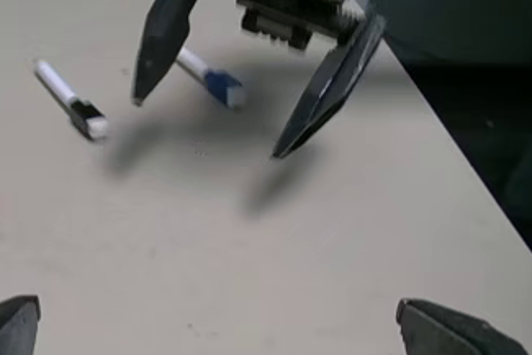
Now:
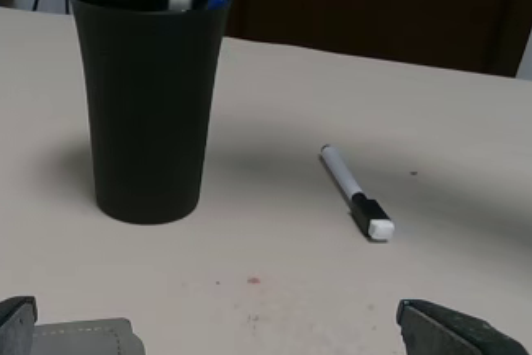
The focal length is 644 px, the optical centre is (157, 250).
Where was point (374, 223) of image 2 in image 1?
[89, 123]
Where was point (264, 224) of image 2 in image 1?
out of view
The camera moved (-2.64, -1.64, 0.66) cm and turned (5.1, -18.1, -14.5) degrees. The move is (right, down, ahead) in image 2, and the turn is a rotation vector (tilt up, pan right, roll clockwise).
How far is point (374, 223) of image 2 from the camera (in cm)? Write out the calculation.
In image 1: (89, 123)
Lens distortion: small
Without the rotation = (89, 123) rotated by (-5.1, 18.1, 14.5) degrees = (320, 192)
Disparity in x = 320 - 374 = -54 px
Pixels from centre = 320 - 157 = 163 px
Depth = (focal length * move right - pixels from centre * move ahead) / disparity = (644 * (-2.64) - 163 * 0.66) / (-54) = (-1700.16 - 107.58) / (-54) = -1807.74 / (-54) = 33.5 cm
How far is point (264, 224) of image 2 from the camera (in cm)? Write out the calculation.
In image 1: out of view, so can't triangulate
Estimated depth ~ 35.5 cm
